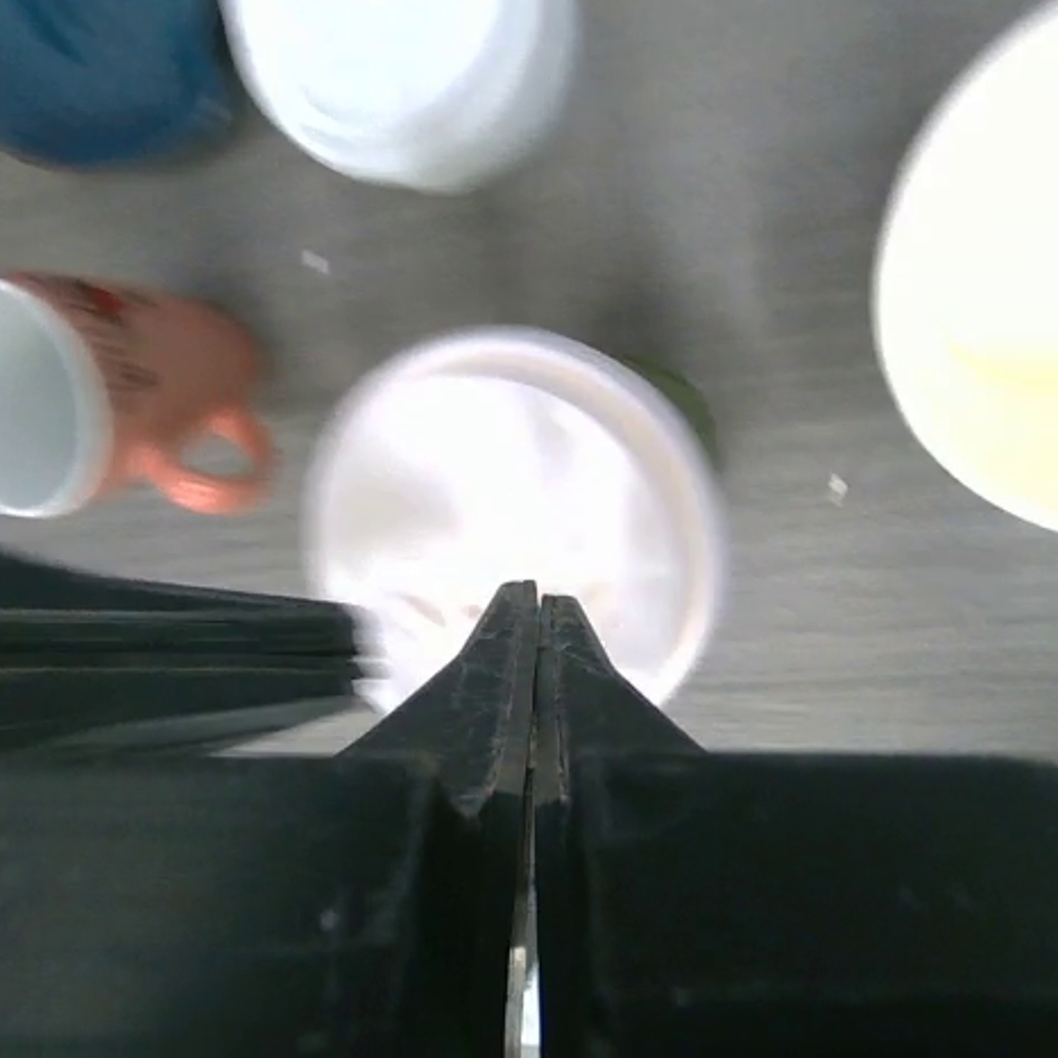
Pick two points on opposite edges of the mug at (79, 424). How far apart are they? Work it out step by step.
Actual size ≈ 6.4 cm
Opposite edges: (79, 279), (79, 506)
Size in the image = 506 - 279 = 227 px
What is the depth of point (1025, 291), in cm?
23.8
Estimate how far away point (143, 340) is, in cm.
25.6
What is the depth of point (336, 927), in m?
0.031
